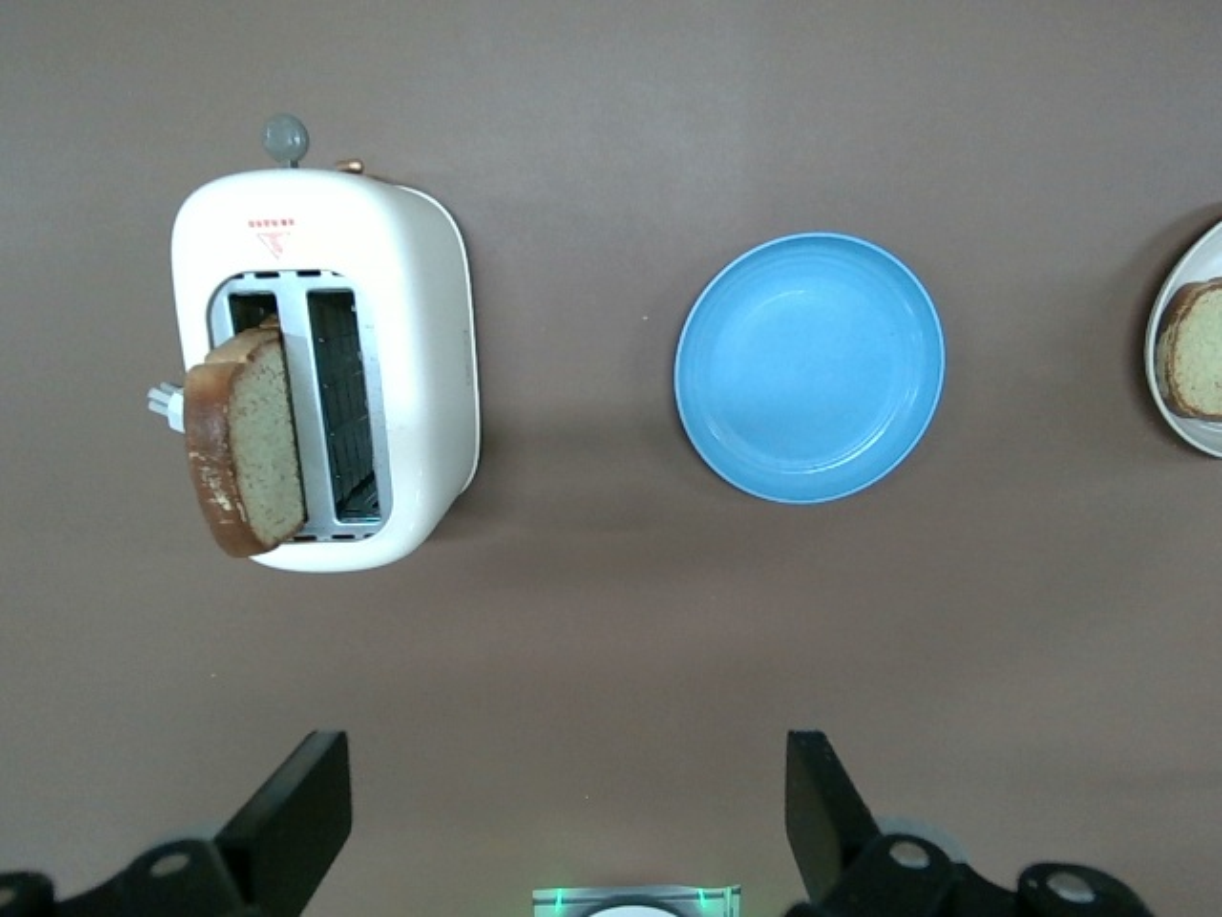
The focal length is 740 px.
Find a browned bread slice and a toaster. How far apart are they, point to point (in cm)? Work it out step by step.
Browned bread slice: pixel (243, 459), depth ~ 34.8 cm
Toaster: pixel (346, 256), depth ~ 38.2 cm
Gap across the image ~ 11.1 cm
Depth gap = 38.2 - 34.8 = 3.4 cm
Distance = sqrt(gap across the image**2 + depth gap**2) = sqrt(11.1**2 + 3.4**2) = 11.6 cm
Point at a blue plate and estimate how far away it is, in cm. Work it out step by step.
Location: (812, 352)
Edges: (711, 467), (908, 269)
Apparent size = sqrt((908 - 711)**2 + (467 - 269)**2) = 279 px
Actual size ~ 19.9 cm
Distance from the camera = focal length * actual size / apparent size = 740 * 19.9 / 279 = 52.8 cm
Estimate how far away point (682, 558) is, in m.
0.602
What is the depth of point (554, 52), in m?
0.503
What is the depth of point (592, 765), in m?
0.651
